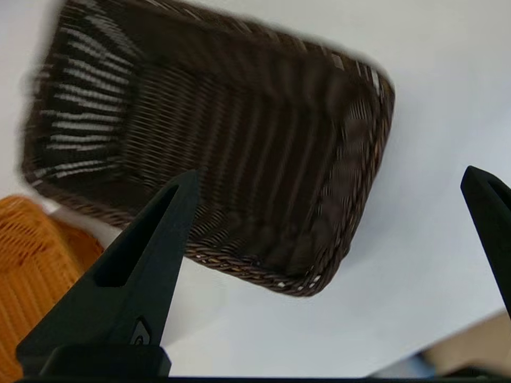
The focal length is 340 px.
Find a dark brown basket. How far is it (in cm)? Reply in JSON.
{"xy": [212, 154], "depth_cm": 40.1}
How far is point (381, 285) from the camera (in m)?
0.406
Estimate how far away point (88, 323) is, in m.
0.068
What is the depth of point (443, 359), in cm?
37.9
